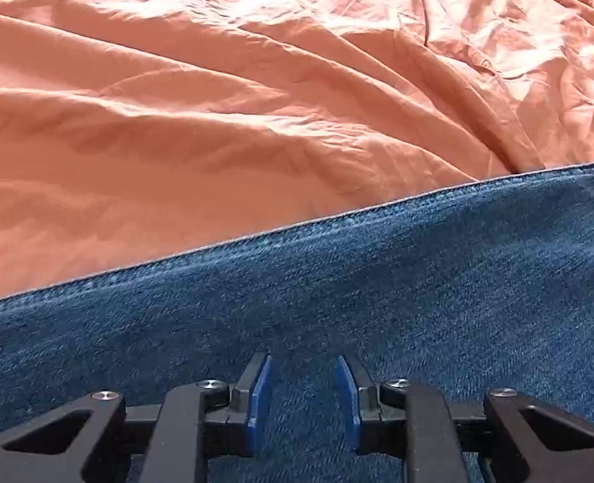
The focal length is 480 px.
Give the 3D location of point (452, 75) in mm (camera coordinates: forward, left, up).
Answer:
(302, -105, 112)

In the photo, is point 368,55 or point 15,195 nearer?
point 15,195

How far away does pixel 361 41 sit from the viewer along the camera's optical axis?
0.320 metres

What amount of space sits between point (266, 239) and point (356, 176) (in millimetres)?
65

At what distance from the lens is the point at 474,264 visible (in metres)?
0.212

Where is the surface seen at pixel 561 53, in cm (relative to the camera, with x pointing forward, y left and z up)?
(39.1, -25.4, 18.3)

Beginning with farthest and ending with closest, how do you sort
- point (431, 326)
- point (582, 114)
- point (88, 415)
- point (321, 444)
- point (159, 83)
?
point (582, 114)
point (159, 83)
point (431, 326)
point (321, 444)
point (88, 415)

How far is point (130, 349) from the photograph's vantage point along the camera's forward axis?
0.164 metres

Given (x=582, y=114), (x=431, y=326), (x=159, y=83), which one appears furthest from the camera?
(x=582, y=114)

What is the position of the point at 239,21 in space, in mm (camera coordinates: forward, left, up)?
(327, 43, 161)

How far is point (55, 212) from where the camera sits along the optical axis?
201mm

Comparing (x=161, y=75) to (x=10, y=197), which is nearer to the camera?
(x=10, y=197)

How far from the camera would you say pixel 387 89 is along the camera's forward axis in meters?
0.282

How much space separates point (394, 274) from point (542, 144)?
0.179m

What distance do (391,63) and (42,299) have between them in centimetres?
26.4

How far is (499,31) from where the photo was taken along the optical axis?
16.23 inches

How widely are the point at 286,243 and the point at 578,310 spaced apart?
0.484 ft

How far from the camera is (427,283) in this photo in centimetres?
20.3

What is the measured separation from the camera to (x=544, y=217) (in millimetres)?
236

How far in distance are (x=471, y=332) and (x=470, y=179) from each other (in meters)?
0.100

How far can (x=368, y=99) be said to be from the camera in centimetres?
28.1

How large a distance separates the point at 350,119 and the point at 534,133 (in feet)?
0.443

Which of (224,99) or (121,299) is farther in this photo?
(224,99)
